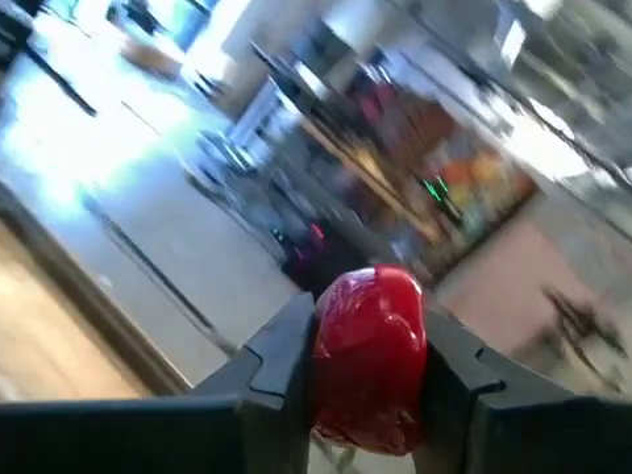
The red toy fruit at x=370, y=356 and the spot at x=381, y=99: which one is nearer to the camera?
red toy fruit at x=370, y=356
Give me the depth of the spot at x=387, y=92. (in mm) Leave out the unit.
3265
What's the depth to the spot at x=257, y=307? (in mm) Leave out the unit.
2371
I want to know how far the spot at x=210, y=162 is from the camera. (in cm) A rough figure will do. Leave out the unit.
353
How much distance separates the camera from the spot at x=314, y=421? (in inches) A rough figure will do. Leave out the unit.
3
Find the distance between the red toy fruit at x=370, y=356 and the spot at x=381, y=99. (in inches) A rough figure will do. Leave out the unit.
134
